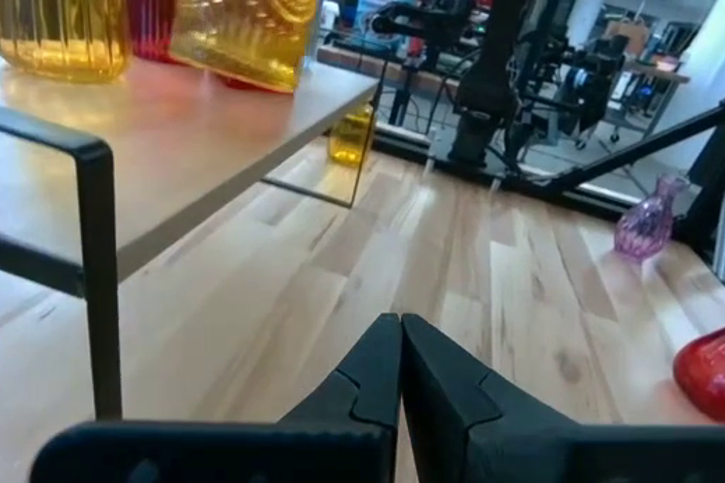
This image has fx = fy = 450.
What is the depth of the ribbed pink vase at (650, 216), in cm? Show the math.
Physical size ~ 5.2 cm
Edges: (638, 204), (669, 234)
Size in the image = sqrt((669 - 638)**2 + (234 - 204)**2) = 43 px
Distance = focal length * physical size / size in the image = 450 * 5.2 / 43 = 54.4 cm
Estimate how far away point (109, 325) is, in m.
0.13
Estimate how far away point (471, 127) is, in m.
0.70
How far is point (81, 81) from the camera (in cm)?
23.5
